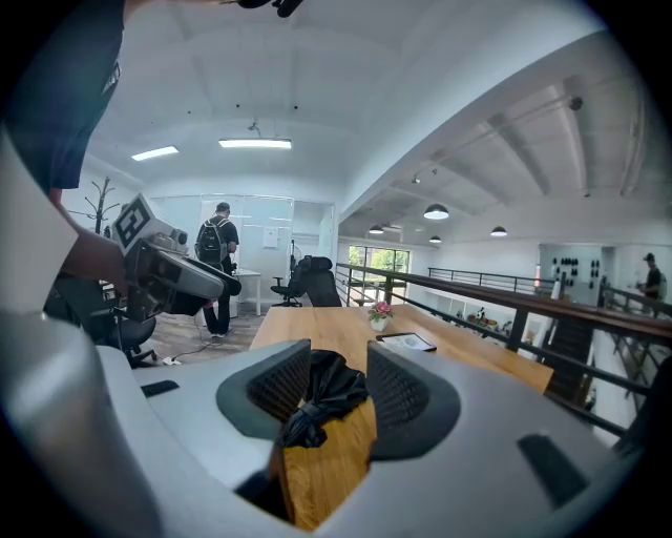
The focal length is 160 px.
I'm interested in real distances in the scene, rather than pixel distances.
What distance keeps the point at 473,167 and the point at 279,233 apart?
4.952 meters

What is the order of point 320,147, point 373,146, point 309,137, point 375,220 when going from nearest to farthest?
point 373,146
point 309,137
point 320,147
point 375,220

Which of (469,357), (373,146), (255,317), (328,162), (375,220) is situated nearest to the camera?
(469,357)

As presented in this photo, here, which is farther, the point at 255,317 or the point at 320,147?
the point at 320,147

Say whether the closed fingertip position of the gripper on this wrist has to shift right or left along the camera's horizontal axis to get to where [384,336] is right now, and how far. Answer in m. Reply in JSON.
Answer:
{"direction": "right", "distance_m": 0.207}

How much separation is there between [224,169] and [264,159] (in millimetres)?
972

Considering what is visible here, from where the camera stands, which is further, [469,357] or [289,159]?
[289,159]

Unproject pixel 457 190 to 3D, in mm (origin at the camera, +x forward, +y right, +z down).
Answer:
(3892, 3611, -2270)

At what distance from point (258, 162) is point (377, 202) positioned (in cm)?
419.5

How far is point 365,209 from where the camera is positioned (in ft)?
19.317

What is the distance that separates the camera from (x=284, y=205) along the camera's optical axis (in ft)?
10.900

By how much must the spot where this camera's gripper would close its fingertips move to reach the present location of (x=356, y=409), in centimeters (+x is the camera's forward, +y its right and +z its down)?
(18.0, 4.8, 27.6)

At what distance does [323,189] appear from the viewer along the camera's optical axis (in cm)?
345.1

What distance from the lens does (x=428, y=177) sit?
11.859ft

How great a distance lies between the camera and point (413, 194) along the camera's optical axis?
14.613 feet

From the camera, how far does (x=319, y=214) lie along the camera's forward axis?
12.398 ft

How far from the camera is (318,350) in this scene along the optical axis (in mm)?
314

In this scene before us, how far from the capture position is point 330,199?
3505 millimetres

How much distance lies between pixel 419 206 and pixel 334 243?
415.4 cm

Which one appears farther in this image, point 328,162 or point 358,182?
point 328,162

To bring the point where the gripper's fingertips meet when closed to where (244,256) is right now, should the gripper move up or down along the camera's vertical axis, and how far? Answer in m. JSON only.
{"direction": "up", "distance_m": 0.233}

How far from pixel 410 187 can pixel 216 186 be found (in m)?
5.163

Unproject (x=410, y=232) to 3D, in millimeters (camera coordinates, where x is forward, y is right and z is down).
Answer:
(6157, 2953, -1344)

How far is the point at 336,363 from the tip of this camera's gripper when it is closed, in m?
0.233

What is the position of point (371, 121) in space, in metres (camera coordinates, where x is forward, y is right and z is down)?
(2.090, 0.546, -2.421)

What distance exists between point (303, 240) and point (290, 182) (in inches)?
54.89

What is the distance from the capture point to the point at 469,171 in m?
3.012
